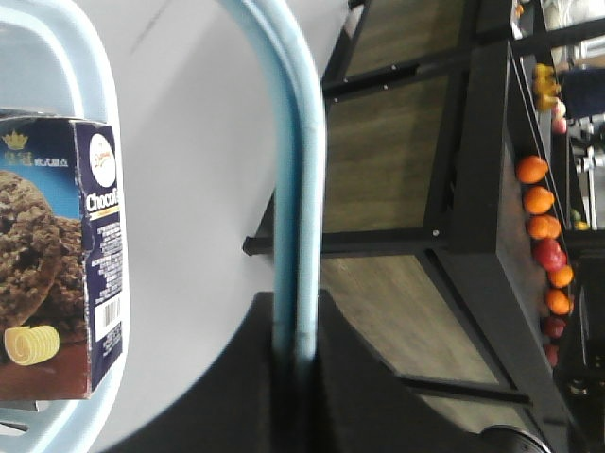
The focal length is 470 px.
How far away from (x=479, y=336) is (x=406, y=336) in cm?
28.7

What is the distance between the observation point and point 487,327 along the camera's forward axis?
1.270 metres

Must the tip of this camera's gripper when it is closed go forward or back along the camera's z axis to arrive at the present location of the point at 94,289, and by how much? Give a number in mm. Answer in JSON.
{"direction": "forward", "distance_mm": 79}

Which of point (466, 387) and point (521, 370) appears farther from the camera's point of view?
point (466, 387)

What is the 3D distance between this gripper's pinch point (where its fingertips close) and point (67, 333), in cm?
12.1

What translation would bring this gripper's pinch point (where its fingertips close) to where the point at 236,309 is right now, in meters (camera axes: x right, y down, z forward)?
(-0.165, 0.283, 1.297)

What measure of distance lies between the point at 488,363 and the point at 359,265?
63.7cm

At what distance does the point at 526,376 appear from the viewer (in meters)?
1.396

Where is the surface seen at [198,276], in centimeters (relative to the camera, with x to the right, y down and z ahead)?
(-25.9, 19.5, 130.0)

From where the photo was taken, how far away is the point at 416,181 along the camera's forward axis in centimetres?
128.2

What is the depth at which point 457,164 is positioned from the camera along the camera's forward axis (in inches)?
47.93

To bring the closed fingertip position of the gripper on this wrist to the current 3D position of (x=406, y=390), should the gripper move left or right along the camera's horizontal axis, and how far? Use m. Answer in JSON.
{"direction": "right", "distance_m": 0.018}

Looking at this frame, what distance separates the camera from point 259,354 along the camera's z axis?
0.279 ft

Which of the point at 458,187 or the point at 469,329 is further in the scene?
the point at 469,329

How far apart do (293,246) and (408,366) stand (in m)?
1.967

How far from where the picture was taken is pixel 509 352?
4.282ft

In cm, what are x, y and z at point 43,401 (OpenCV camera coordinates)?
(-11.4, 9.0, 21.6)

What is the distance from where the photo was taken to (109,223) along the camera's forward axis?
211 mm

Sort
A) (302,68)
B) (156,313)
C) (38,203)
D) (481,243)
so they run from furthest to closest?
(156,313), (481,243), (38,203), (302,68)

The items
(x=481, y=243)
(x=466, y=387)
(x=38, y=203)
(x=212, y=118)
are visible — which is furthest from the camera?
(x=466, y=387)

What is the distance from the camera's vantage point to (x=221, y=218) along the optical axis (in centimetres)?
138.9

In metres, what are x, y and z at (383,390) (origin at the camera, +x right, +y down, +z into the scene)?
(0.014, 0.029, 0.074)

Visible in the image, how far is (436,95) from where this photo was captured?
145.6 centimetres

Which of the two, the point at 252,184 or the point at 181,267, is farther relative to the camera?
the point at 252,184

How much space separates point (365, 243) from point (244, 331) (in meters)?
1.173

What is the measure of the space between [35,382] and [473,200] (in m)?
1.032
